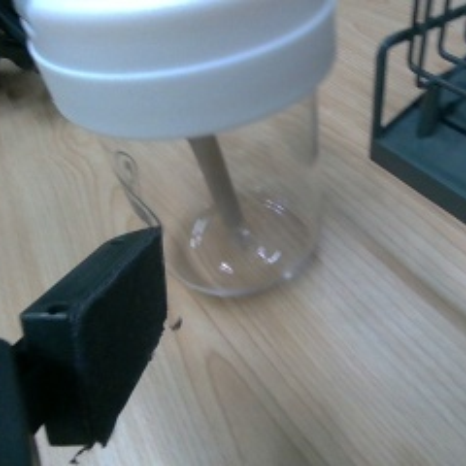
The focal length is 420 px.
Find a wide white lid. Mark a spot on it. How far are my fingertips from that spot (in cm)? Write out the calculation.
Where the fingertips would meet: at (322, 257), depth ≈ 11.2 cm
Wide white lid: at (162, 68), depth ≈ 9.1 cm
Ahead = object depth - fingertip depth = 9.1 - 11.2 = -2.1 cm
Right of the fingertips ≈ -3.6 cm
Down from the fingertips ≈ -4.2 cm
Straight-line distance = √(ahead² + right² + down²) = √((-2.1)² + (-3.6)² + (-4.2)²) = 5.9 cm
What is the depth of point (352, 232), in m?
0.191
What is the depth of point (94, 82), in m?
0.096
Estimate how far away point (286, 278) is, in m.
0.170
